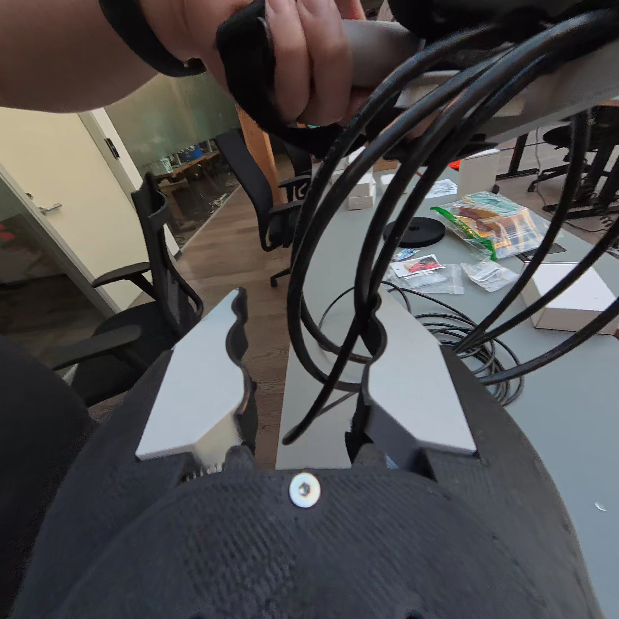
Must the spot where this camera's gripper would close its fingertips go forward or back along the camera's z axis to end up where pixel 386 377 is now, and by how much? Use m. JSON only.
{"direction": "back", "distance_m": 0.074}

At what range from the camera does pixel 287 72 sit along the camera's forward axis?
110mm

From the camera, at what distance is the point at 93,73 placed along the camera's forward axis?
0.183 metres

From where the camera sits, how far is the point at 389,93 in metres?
0.084

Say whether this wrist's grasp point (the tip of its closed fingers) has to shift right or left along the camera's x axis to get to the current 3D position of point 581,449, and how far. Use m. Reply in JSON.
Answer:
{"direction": "right", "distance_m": 0.353}

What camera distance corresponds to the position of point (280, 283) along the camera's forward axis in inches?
85.54

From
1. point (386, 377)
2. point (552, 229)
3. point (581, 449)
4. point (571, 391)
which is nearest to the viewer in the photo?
point (386, 377)

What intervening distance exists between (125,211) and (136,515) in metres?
3.078

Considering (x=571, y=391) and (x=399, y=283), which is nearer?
(x=571, y=391)

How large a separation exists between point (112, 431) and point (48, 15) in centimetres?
25.5

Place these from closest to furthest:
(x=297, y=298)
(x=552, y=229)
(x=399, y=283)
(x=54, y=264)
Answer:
1. (x=297, y=298)
2. (x=552, y=229)
3. (x=399, y=283)
4. (x=54, y=264)

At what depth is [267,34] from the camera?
101 mm

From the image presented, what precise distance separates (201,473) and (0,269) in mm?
4158

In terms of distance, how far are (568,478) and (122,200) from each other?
3.178 m

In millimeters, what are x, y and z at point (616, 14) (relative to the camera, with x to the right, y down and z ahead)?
(87, -83, 73)

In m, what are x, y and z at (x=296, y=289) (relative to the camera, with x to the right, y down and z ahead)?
(-0.005, -0.008, 0.102)

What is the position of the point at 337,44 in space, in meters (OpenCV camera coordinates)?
(0.011, -0.106, 0.104)

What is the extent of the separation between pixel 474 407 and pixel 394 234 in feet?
0.215

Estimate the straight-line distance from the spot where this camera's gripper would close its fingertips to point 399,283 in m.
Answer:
0.564

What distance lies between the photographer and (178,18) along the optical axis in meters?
0.128

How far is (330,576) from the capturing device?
40mm

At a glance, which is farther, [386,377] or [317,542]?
[386,377]

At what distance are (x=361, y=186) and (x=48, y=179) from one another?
2.171 m

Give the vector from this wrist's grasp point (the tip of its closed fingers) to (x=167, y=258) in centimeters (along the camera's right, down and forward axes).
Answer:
(-63.6, -21.4, 101.0)

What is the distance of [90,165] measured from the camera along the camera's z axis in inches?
83.96

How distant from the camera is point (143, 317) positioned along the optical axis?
114.4 centimetres

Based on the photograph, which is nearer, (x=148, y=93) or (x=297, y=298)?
(x=297, y=298)
